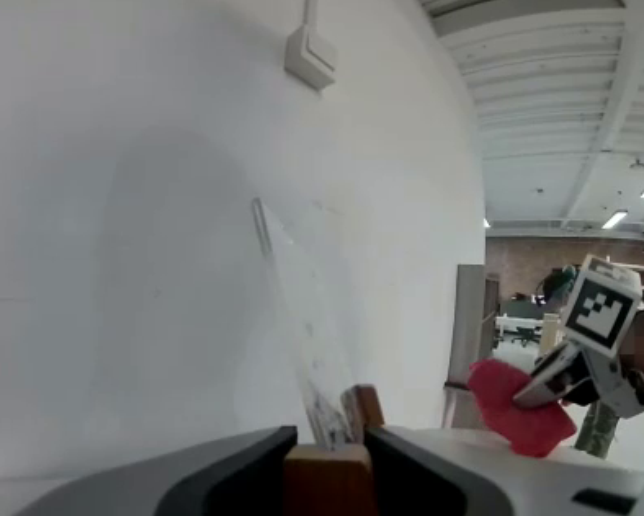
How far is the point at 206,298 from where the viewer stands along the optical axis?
0.269 metres

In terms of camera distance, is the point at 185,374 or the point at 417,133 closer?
the point at 185,374

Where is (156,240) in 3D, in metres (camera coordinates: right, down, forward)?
(-0.172, -0.024, 0.234)

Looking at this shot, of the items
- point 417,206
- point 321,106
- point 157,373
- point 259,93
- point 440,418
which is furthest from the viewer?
point 440,418

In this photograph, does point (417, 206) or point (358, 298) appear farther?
point (417, 206)

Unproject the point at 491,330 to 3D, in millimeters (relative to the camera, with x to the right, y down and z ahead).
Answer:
(1111, 432, 1369)

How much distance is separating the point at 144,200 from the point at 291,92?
0.946ft

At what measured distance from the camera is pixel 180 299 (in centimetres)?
24.7

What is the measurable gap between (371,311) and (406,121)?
575 millimetres

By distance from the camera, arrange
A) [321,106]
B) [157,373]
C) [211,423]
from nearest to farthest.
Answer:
[157,373]
[211,423]
[321,106]

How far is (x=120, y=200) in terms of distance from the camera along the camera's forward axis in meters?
0.210

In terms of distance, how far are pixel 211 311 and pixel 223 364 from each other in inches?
2.74

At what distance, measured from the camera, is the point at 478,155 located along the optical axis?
164.9 centimetres

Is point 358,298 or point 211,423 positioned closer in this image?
point 211,423

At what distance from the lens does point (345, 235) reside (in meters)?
0.464

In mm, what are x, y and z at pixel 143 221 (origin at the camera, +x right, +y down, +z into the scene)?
(-181, -45, 226)

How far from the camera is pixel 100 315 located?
0.186 meters

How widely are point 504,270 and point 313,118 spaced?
18.408 feet

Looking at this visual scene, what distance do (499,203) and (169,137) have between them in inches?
186.50

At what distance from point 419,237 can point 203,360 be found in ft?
2.155

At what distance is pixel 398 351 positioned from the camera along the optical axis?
60.5 centimetres

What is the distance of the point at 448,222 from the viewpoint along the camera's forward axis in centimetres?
95.4

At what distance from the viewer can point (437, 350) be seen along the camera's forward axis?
853 millimetres
